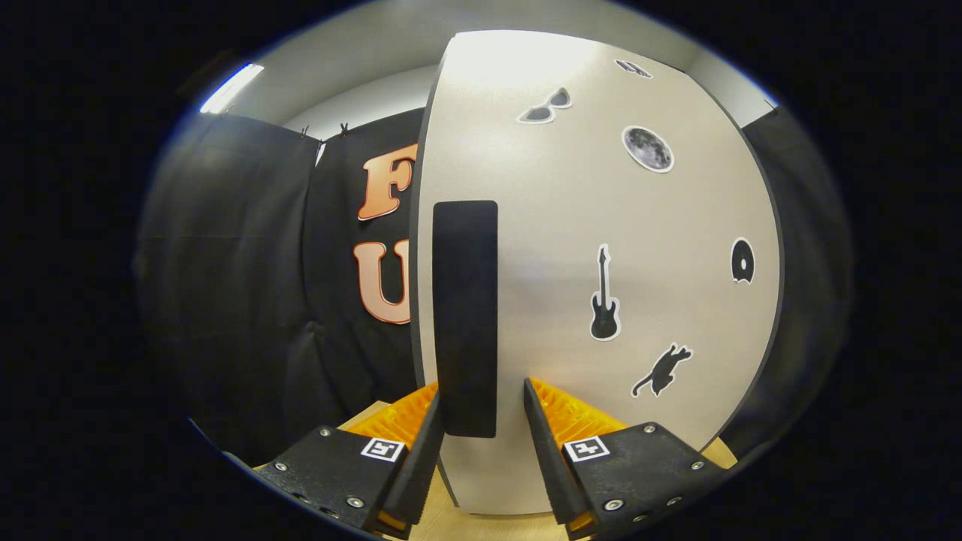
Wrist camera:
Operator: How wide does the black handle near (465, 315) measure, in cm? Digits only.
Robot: 3.2
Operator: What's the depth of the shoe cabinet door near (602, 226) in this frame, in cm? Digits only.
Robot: 13.8
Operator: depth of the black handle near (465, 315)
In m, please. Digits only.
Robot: 0.123
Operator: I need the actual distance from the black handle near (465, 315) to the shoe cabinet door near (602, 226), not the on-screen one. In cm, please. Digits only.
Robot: 10.2
